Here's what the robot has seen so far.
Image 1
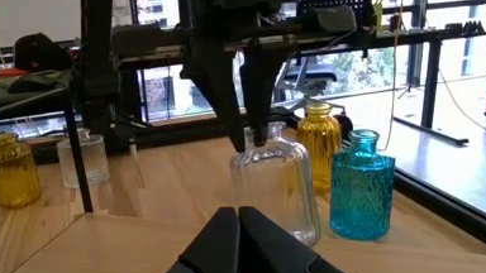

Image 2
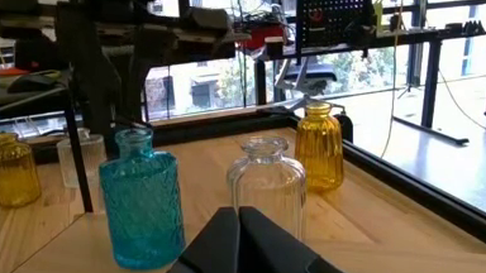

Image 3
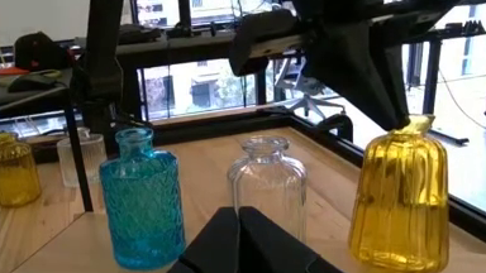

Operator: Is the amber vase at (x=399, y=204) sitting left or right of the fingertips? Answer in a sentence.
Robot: It's right for the amber vase at (x=399, y=204).
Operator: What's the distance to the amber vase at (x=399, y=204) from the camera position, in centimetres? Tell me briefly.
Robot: About 28.7 cm from the camera.
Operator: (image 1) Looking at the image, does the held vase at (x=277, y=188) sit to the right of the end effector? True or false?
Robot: True.
